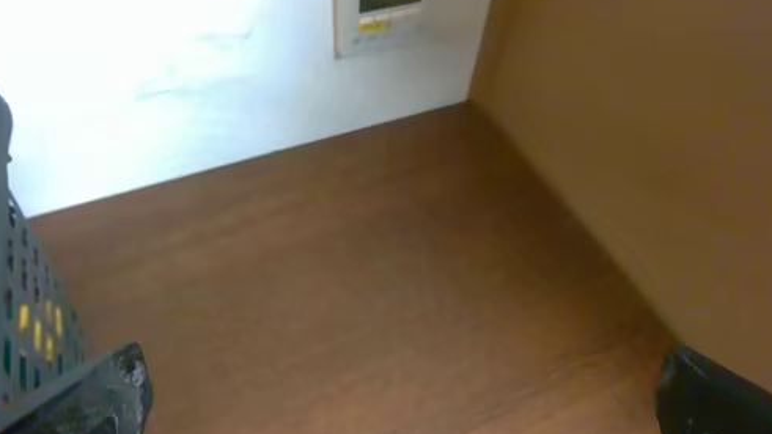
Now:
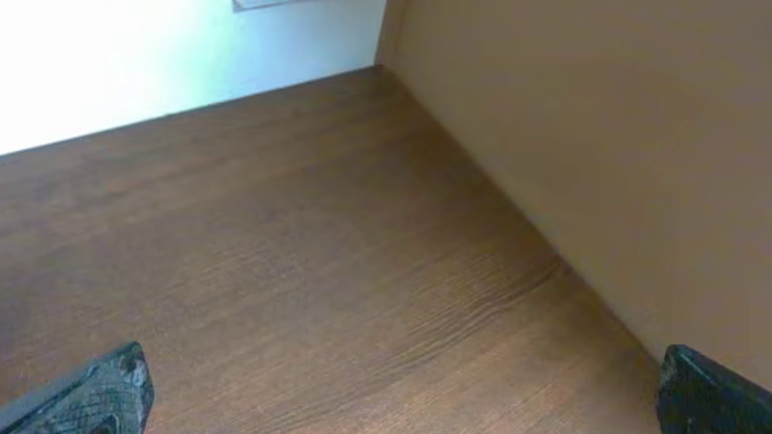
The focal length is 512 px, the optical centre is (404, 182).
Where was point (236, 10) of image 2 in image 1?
[337, 58]
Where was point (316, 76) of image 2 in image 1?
[409, 113]
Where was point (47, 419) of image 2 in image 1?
on the gripper
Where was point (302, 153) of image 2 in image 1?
[393, 192]
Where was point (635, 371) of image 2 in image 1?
out of view
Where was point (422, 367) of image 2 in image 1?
[502, 419]
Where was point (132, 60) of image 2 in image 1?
[244, 106]
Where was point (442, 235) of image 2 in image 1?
[528, 281]
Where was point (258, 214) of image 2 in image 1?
[350, 253]
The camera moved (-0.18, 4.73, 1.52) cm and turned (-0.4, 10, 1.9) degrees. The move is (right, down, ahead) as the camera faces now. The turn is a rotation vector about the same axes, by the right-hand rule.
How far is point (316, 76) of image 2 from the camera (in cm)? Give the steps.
Same point in image 1: (409, 113)
Lens distortion: small
Without the rotation = (409, 113) rotated by (0.4, -10, -1.9) degrees = (316, 110)
Shift in y = 110 - 76 = 34 px
Pixels from centre = 110 - 182 = -72 px
Depth = (focal length * move down - pixels from centre * move ahead) / shift = (512 * 4.73 - (-72) * 1.52) / 34 = (2421.76 - (-109.44)) / 34 = 2531.2 / 34 = 74.4 cm
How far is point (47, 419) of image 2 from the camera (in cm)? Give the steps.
Same point in image 1: it moves with the camera, so can't triangulate
Estimated depth: about 6.9 cm
